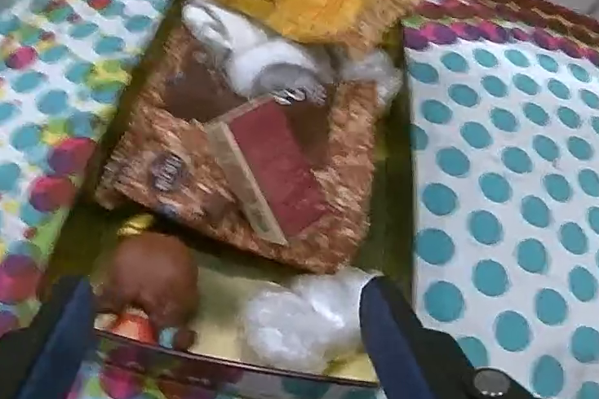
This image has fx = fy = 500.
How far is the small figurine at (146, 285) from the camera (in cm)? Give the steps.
Actual size ≈ 4.2 cm
Edges: (106, 276), (198, 298)
Size in the image = √((198 - 106)² + (298 - 276)²) = 95 px
Depth = focal length × actual size / size in the image = 500 × 4.2 / 95 = 22.1 cm
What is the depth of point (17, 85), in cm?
35.6
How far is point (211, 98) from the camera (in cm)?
26.6
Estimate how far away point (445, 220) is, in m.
0.280
